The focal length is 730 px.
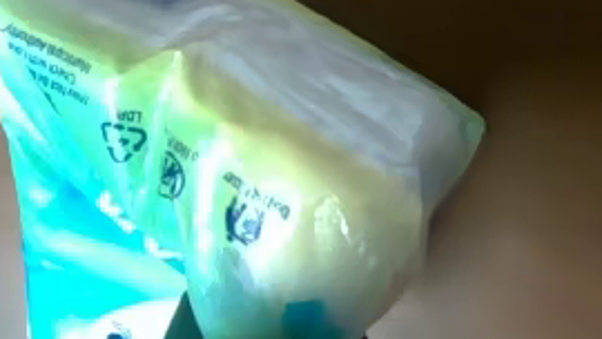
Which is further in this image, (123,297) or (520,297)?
(520,297)

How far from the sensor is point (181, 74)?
75 mm

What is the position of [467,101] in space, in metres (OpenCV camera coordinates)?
(0.029, -0.012, 0.131)

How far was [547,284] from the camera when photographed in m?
0.137

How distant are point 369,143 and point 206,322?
0.081 feet

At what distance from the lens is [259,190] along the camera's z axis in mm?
71

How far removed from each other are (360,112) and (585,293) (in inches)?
3.02

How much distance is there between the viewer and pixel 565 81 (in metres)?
0.127

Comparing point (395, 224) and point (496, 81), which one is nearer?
point (395, 224)

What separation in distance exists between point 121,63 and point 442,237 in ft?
0.267

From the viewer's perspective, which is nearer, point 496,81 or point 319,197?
point 319,197

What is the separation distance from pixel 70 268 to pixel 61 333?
0.043 ft

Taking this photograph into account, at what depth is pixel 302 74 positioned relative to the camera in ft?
0.261

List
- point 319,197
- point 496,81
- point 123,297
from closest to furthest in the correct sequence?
point 319,197
point 123,297
point 496,81

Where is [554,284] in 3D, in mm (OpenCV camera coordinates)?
(45, 20, 136)

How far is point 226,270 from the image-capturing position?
7.3 centimetres

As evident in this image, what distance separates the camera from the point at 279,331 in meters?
0.073

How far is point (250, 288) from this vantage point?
0.073 metres

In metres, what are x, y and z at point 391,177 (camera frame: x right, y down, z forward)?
(0.009, 0.001, 0.072)

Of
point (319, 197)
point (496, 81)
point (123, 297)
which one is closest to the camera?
point (319, 197)

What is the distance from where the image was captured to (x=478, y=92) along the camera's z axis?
0.131 meters

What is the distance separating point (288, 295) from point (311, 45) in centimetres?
2.9
